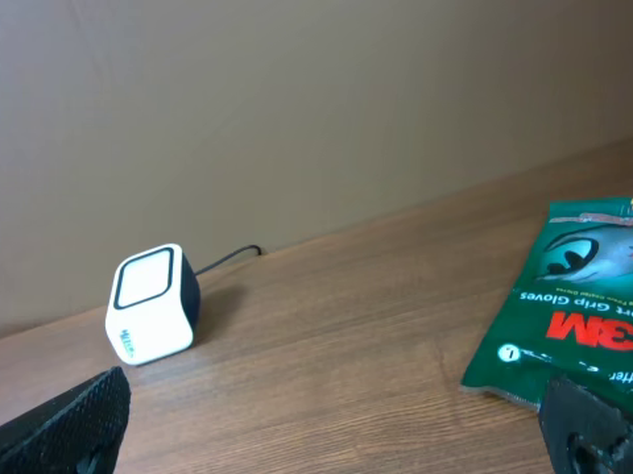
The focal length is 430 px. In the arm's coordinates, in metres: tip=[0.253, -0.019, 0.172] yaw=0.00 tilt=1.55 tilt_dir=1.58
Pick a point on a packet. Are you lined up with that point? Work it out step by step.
Packet: at (604, 317)
Where the gripper would land if lowered straight down: below the image
Offset right in the image ≈ 0.154 m
Offset up in the image ≈ 0.188 m
Image right, in the arm's axes = (cos(yaw), sin(yaw)) = (cos(0.00), sin(0.00)) = (1.000, 0.000)
Image up, in the arm's axes = (-sin(yaw), cos(yaw)) = (0.000, 1.000)
Move = offset right · image right + offset up · image up = 0.154 · (1.000, 0.000) + 0.188 · (0.000, 1.000) = (0.154, 0.188) m
New position = tip + move = (0.253, -0.019) + (0.154, 0.188) = (0.407, 0.169) m
Distance to move = √(0.154² + 0.188²) = 0.243 m
Lined up (within 0.02 m)? 0.243 ≥ 0.02, so no
